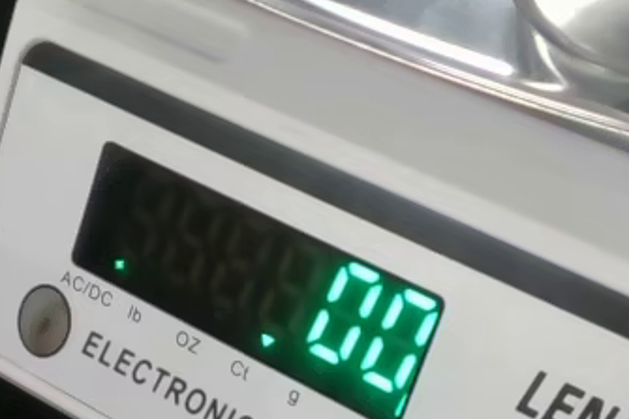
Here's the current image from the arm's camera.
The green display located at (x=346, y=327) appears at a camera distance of 20.4 centimetres.
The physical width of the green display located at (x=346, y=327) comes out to 2.5 centimetres.
